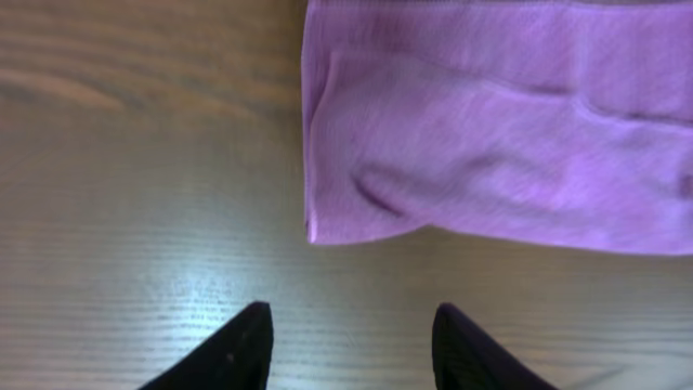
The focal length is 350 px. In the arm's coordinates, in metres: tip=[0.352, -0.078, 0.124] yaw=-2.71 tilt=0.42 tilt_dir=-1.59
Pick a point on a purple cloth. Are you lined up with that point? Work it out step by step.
Purple cloth: pixel (499, 112)
Where the gripper would land: (312, 242)
Gap right in the picture ≈ 0.123 m
Gap up in the picture ≈ 0.078 m
Picture right, in the arm's axes = (cos(yaw), sin(yaw)) = (cos(-2.71), sin(-2.71)) = (-0.908, -0.418)
Picture up, in the arm's axes = (-sin(yaw), cos(yaw)) = (0.418, -0.908)
Move = gap right × picture right + gap up × picture up = 0.123 × (-0.908, -0.418) + 0.078 × (0.418, -0.908) = (-0.079, -0.122) m
New position = tip + move = (0.352, -0.078) + (-0.079, -0.122) = (0.273, -0.200) m
Length of the move = √((-0.079)² + (-0.122)²) = 0.145 m
Lined up (within 0.02 m)? 0.145 ≥ 0.02, so no
